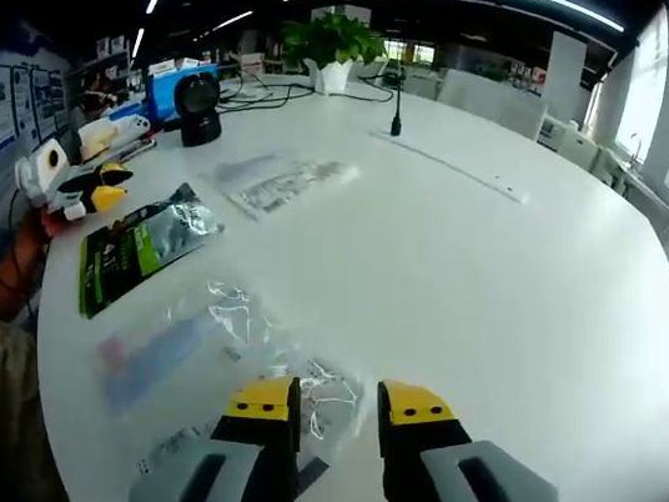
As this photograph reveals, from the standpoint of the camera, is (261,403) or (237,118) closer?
(261,403)

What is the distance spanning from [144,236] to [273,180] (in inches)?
6.42

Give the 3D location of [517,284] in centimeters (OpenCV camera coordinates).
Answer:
(16.2, 2.9, 19.4)

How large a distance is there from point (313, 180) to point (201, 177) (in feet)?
0.513

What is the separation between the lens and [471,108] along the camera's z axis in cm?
82.4

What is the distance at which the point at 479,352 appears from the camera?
0.149 metres

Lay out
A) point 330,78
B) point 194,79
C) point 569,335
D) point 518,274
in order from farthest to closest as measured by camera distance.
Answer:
point 330,78
point 194,79
point 518,274
point 569,335

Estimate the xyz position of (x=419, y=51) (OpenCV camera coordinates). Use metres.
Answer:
(1.600, -3.913, 3.891)

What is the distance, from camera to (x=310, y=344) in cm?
15.6

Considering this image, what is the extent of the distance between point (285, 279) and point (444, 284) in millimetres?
123

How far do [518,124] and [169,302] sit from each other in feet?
3.536

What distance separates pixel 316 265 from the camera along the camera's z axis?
20.6cm

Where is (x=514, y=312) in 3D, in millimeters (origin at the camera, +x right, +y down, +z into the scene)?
(143, 49, 171)

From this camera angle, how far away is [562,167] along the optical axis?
1.564 ft

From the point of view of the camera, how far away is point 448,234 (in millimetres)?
241

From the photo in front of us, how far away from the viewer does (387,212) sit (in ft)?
0.856

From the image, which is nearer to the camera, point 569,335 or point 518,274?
point 569,335

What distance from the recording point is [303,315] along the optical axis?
172 mm

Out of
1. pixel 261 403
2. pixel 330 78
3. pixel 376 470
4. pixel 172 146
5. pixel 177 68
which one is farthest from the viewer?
pixel 330 78

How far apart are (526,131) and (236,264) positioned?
1.006m

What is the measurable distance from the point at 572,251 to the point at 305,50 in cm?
90.6

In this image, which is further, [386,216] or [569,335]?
[386,216]

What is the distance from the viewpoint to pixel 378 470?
0.099 m
